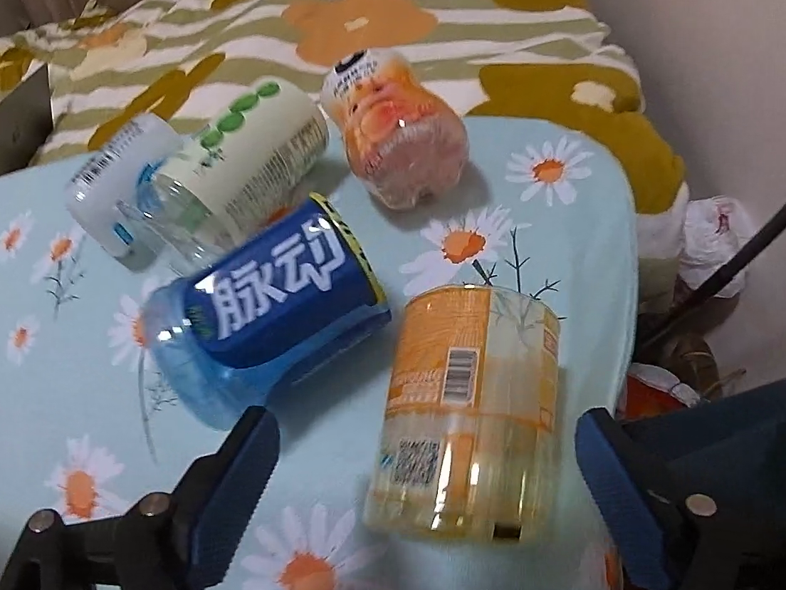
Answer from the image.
Measure the width of the yellow-labelled cup at pixel (473, 405) from the image.
roughly 2.2 inches

Estimate the distance that separates the white cup at pixel (117, 184) and the blue cup at pixel (274, 312).
Estimated: 5.8 inches.

Of the two, the green-and-white cup at pixel (245, 155) and the blue cup at pixel (274, 312), which one is farther back?
The green-and-white cup, it's more distant.

Seen from the camera, which is farther off, the orange cup at pixel (395, 134) or the yellow-labelled cup at pixel (473, 405)?
The orange cup lies farther out.

